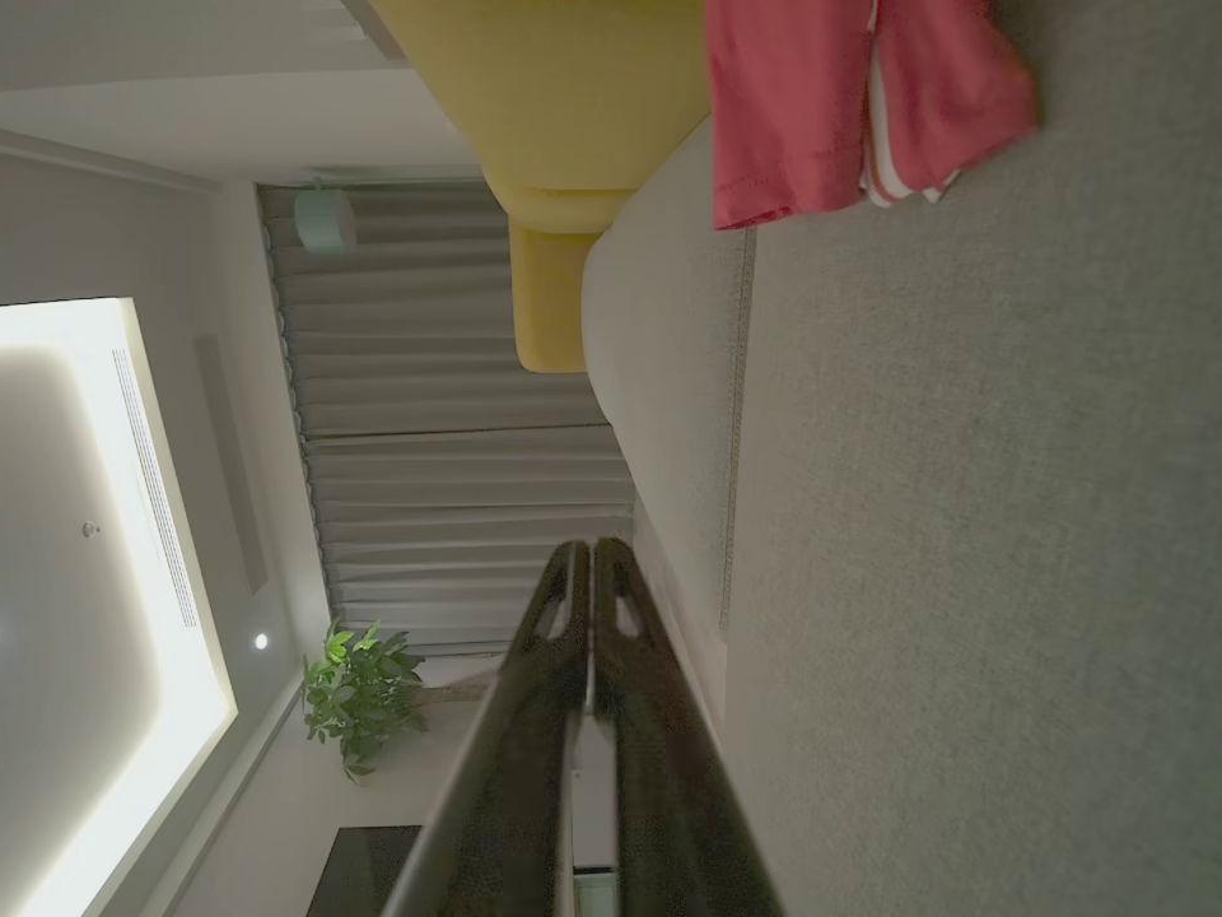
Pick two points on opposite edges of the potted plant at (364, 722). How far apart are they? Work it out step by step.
Physical size ≈ 69.1 cm
Edge pixels: (358, 638), (368, 773)
Size in pixels = sqrt((368 - 358)^2 + (773 - 638)^2) = 135 px
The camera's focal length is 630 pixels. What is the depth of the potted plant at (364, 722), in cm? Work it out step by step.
Distance = focal length * physical size / size in pixels = 630 * 69.1 / 135 = 322.5 cm
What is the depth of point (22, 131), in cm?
184.8
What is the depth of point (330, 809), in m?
2.931
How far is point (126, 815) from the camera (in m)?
2.290
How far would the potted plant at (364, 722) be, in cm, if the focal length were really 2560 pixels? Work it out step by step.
Distance = focal length * physical size / size in pixels = 2560 * 69.1 / 135 = 1310.3 cm
